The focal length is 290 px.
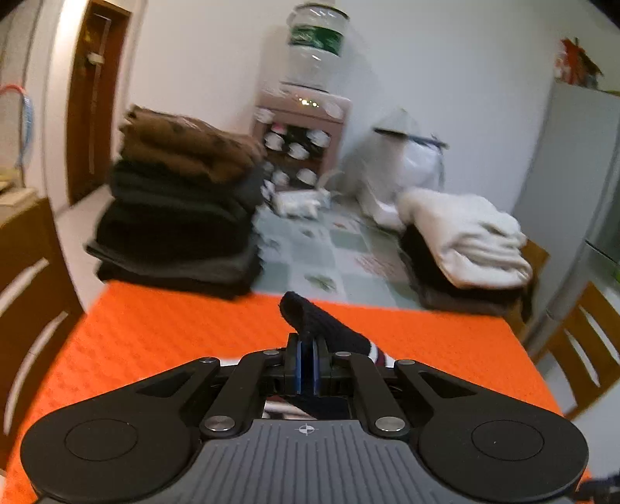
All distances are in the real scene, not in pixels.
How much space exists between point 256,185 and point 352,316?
253 millimetres

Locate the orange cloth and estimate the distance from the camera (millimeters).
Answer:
(155, 341), 328 millimeters

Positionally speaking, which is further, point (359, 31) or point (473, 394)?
point (359, 31)

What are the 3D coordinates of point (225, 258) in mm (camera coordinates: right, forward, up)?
(-118, 415, 18)

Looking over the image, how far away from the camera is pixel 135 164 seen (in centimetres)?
32.6

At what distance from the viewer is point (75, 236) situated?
5.700 ft

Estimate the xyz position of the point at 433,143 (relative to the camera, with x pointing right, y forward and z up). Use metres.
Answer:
(0.363, 0.718, 0.363)

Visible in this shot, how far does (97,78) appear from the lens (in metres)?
2.040

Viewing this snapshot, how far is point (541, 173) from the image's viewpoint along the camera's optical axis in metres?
1.040

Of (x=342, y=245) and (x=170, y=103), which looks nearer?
(x=342, y=245)

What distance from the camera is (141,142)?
307 millimetres

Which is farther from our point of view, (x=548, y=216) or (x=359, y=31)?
(x=548, y=216)

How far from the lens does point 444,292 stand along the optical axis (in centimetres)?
52.8

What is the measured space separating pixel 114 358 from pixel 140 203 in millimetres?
206

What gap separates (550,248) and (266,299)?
1329 mm

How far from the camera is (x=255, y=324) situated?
1.322 ft

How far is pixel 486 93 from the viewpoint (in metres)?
0.921

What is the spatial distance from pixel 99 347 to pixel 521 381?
67.3cm
